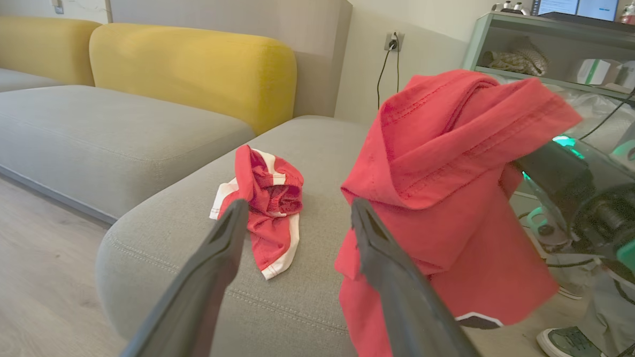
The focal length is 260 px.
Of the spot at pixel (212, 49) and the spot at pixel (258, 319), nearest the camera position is the spot at pixel (258, 319).
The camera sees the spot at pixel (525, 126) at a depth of 0.127 m.
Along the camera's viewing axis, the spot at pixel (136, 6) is 1.468 m out.
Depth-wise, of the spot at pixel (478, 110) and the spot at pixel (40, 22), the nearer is the spot at pixel (478, 110).
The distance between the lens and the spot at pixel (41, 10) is 1.708 m.
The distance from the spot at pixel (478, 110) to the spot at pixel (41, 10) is 2.900 m.
